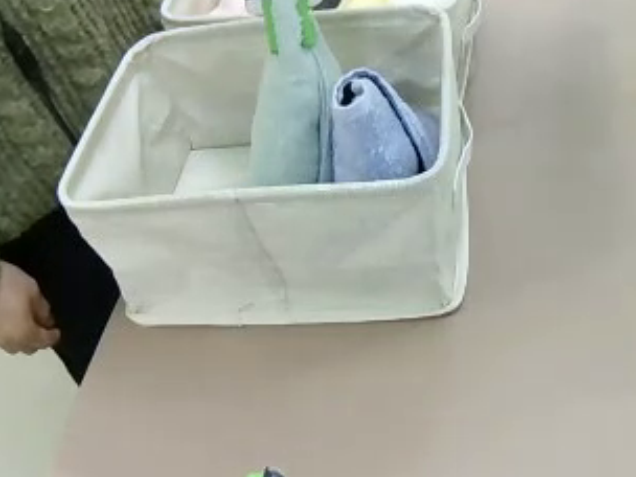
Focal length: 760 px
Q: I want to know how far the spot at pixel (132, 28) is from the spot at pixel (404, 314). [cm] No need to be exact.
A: 43 centimetres.
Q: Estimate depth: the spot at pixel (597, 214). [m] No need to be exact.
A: 0.61 metres.
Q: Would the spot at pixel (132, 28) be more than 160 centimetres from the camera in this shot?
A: No.
